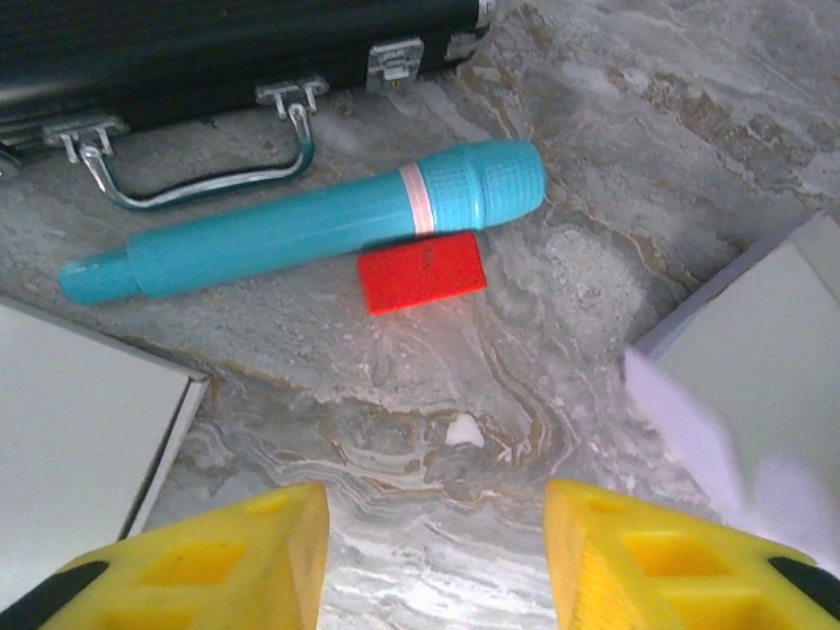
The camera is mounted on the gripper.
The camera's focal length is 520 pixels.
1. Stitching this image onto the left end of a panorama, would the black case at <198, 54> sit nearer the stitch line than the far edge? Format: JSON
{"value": "no"}
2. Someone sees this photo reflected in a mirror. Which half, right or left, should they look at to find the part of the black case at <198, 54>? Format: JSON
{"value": "right"}
